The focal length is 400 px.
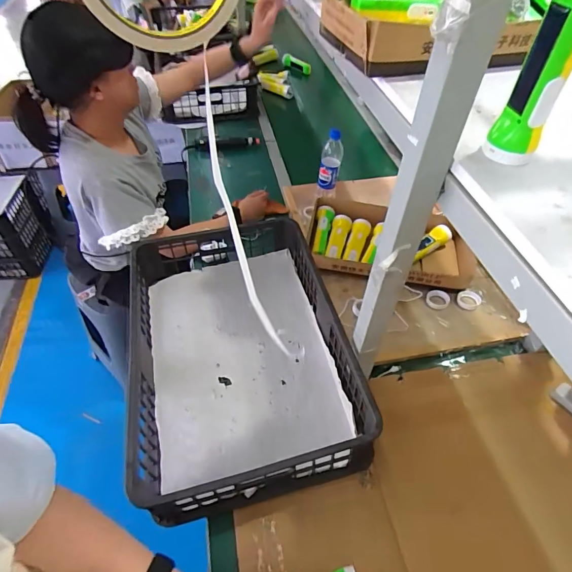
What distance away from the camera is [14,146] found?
1.742m

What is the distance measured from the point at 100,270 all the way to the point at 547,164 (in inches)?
44.65

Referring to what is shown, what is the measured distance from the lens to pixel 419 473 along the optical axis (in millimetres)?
700

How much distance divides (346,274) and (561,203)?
641 mm

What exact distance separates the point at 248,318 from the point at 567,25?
739 mm

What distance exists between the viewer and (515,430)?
759mm

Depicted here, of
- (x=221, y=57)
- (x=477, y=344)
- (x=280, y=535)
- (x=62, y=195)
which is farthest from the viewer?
(x=62, y=195)

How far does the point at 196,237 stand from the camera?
3.169ft

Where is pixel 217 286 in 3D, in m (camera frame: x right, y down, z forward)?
(-0.174, 0.002, 1.013)

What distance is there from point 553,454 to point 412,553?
329 millimetres

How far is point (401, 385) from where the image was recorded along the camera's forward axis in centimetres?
82.4

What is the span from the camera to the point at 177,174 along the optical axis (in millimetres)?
1949

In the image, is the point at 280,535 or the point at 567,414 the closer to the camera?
the point at 280,535

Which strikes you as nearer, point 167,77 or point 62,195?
point 167,77

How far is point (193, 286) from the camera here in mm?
1018

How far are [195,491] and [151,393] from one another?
0.881 feet

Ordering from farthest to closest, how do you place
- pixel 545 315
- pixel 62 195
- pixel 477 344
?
pixel 62 195
pixel 477 344
pixel 545 315

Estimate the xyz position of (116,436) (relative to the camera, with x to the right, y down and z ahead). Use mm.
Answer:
(-647, 576, 1530)

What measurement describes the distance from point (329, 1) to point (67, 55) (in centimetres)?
54.2

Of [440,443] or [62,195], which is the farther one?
[62,195]

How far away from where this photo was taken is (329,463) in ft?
2.157

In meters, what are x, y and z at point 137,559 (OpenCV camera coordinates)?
(-0.152, 0.278, 0.409)

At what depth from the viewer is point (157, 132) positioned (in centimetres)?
180.8
